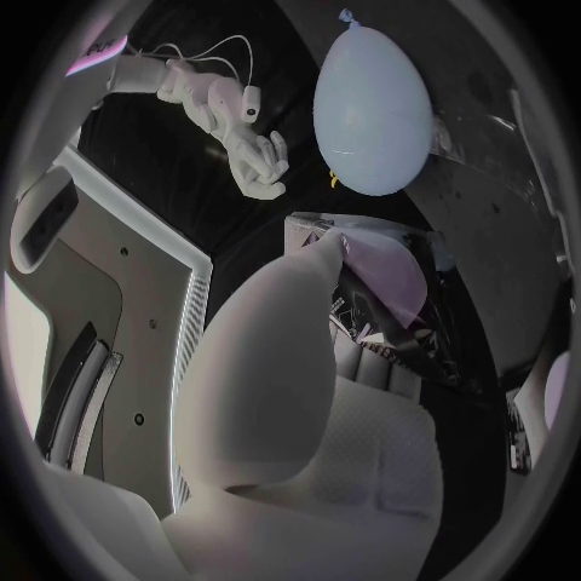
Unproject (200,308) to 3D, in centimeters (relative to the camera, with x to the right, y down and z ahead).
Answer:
(-97.7, 14.0, 156.8)

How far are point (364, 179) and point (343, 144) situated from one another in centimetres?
4.8

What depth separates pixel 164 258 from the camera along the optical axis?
1.31 m

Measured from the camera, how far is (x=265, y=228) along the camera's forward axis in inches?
50.44

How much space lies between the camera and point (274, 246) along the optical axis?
114.7 centimetres

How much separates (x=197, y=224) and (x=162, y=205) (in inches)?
16.16

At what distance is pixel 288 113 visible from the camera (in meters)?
0.87

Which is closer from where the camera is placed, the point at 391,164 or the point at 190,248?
the point at 391,164

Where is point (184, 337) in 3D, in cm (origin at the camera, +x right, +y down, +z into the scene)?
(-102.1, 34.4, 132.6)

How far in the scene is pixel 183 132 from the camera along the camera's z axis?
0.80 metres

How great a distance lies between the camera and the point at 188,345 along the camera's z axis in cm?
133.3

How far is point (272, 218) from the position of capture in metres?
1.25

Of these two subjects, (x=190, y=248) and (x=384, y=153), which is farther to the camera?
(x=190, y=248)

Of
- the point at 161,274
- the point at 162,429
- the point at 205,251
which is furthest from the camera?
the point at 205,251

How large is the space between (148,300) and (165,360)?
0.44 m

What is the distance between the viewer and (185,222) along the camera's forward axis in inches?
56.79

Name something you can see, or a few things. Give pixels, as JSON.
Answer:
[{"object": "balloon", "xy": [369, 110]}, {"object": "packet", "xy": [393, 310]}]

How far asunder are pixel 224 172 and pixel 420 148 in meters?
1.38
